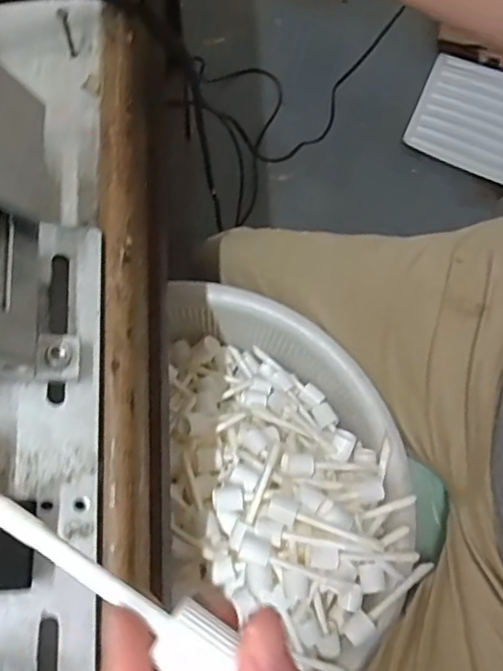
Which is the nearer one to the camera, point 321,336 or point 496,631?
point 496,631

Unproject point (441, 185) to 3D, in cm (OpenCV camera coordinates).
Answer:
(37.9, -29.9, 117.3)

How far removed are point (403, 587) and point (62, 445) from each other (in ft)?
0.934

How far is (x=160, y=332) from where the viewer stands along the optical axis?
0.356 metres

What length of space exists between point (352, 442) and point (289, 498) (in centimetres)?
6.9

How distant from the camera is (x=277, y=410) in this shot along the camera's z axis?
0.488 metres

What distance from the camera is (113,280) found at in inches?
11.46

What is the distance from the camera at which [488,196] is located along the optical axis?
3.833ft

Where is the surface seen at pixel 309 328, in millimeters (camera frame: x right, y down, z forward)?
(48, -5, 475)

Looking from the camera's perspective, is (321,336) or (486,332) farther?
(321,336)

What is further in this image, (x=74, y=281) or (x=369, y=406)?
(x=369, y=406)

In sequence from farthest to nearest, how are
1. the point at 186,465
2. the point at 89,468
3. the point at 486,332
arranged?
the point at 186,465 > the point at 486,332 > the point at 89,468

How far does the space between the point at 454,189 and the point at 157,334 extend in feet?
3.254

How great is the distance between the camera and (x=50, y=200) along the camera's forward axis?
1.038 ft

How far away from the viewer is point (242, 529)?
0.396 m

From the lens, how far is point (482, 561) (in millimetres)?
385

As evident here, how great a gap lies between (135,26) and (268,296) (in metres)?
0.231

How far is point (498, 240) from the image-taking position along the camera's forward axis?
0.440m

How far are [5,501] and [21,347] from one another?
0.081 m

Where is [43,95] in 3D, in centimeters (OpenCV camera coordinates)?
(-12.5, -14.3, 33.2)

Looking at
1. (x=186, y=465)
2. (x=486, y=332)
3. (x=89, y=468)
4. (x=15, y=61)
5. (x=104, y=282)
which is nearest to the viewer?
(x=89, y=468)

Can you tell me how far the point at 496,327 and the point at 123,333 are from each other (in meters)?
0.260

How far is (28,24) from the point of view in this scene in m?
0.350
